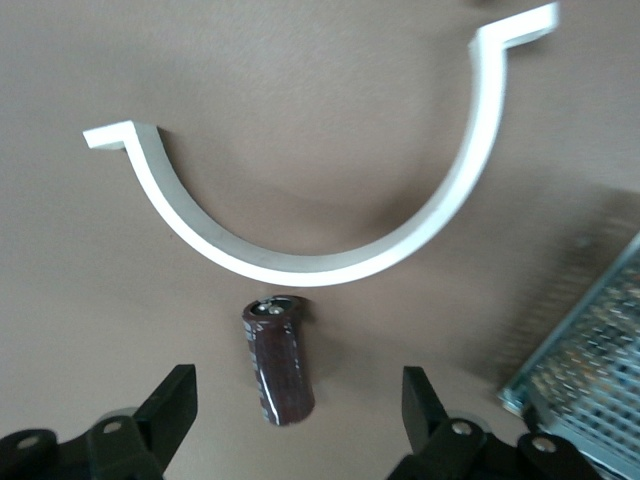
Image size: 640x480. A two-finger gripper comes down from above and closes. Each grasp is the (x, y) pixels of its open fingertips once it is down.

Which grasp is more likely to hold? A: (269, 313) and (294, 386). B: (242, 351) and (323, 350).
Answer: B

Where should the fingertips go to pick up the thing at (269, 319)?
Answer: [[243, 355], [325, 350]]

